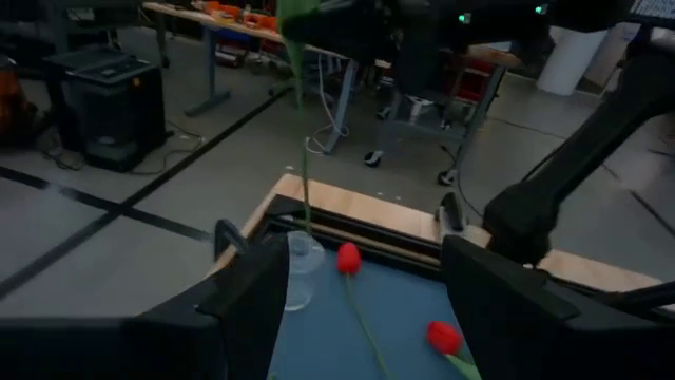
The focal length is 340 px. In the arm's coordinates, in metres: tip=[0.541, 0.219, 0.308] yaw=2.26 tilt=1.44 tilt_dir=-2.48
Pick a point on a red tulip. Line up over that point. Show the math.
Red tulip: pixel (444, 337)
Where the gripper would land: below the picture
Error right in the picture ≈ 0.161 m
Error up in the picture ≈ 0.197 m
Picture right, in the arm's axes = (cos(yaw), sin(yaw)) = (cos(2.26), sin(2.26)) = (-0.636, 0.772)
Picture up, in the arm's axes = (-sin(yaw), cos(yaw)) = (-0.772, -0.636)
Move = error right · picture right + error up · picture up = 0.161 · (-0.636, 0.772) + 0.197 · (-0.772, -0.636) = (-0.254, -0.001) m
Target = tip + move = (0.541, 0.219) + (-0.254, -0.001) = (0.287, 0.218) m
Length of the move = √((-0.254)² + (-0.001)²) = 0.254 m
Lined up before moving (within 0.02 m)? 0.254 ≥ 0.02, so no
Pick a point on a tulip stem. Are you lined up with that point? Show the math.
Tulip stem: pixel (348, 278)
Where the gripper would land: below the picture
Error right in the picture ≈ 0.046 m
Error up in the picture ≈ 0.296 m
Picture right, in the arm's axes = (cos(yaw), sin(yaw)) = (cos(2.26), sin(2.26)) = (-0.636, 0.772)
Picture up, in the arm's axes = (-sin(yaw), cos(yaw)) = (-0.772, -0.636)
Move = error right · picture right + error up · picture up = 0.046 · (-0.636, 0.772) + 0.296 · (-0.772, -0.636) = (-0.258, -0.153) m
Target = tip + move = (0.541, 0.219) + (-0.258, -0.153) = (0.283, 0.066) m
Length of the move = √((-0.258)² + (-0.153)²) = 0.300 m
Lined up (within 0.02 m)? 0.300 ≥ 0.02, so no
